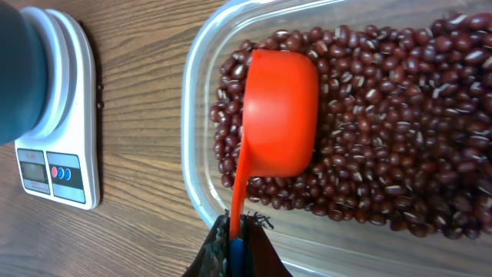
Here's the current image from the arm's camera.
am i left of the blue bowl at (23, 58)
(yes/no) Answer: No.
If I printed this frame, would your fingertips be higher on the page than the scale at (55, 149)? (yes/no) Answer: No.
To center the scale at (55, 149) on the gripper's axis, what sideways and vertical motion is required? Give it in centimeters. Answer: The sideways and vertical offset from the gripper's axis to the scale at (55, 149) is 21.4 centimeters to the left and 5.7 centimeters down.
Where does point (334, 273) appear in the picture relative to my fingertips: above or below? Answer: Point (334, 273) appears below the fingertips in the picture.
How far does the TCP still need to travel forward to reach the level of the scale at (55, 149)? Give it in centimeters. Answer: I'd say 17.5 centimeters.
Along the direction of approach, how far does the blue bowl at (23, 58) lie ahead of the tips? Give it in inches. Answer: 6.1 inches or so.
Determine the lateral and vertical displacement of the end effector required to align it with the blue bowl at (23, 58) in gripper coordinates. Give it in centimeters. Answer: It's 19.7 centimeters to the left and 4.3 centimeters up in the gripper's frame.
